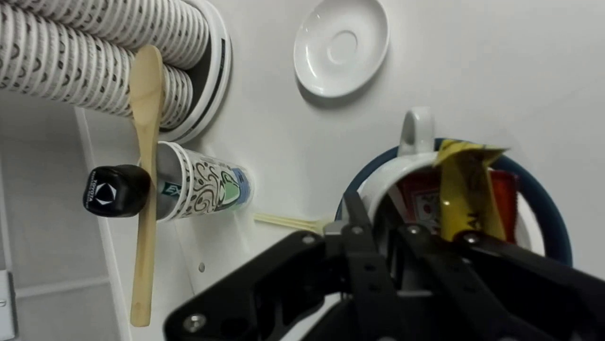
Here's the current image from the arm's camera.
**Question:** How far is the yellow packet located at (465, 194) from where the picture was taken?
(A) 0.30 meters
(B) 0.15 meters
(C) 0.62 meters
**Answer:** B

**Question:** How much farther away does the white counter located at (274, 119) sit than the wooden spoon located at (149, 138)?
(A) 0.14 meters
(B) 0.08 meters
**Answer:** B

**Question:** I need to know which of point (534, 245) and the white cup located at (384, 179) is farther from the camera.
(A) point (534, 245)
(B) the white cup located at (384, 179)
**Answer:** A

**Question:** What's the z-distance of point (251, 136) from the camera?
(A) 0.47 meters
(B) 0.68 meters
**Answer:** A

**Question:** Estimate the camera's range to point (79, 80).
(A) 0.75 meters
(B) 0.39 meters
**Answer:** B

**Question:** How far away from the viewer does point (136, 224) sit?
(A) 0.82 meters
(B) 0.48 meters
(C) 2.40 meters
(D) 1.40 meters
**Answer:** B

